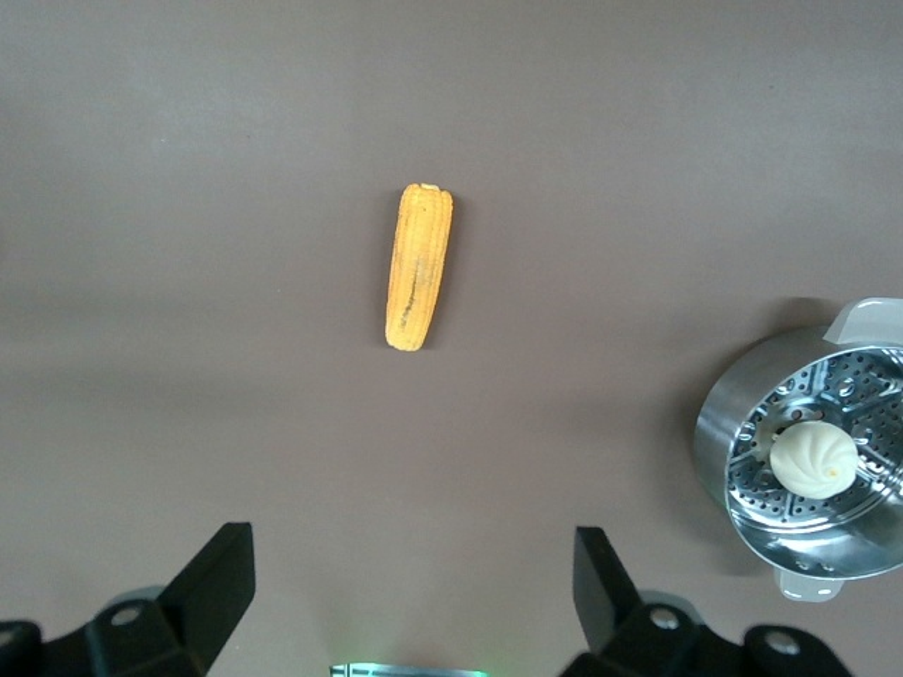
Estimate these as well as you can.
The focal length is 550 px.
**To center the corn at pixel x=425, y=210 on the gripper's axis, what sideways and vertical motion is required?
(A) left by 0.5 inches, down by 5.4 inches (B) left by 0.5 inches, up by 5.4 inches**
(B) left by 0.5 inches, up by 5.4 inches

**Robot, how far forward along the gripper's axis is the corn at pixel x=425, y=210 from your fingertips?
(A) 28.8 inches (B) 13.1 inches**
(B) 13.1 inches

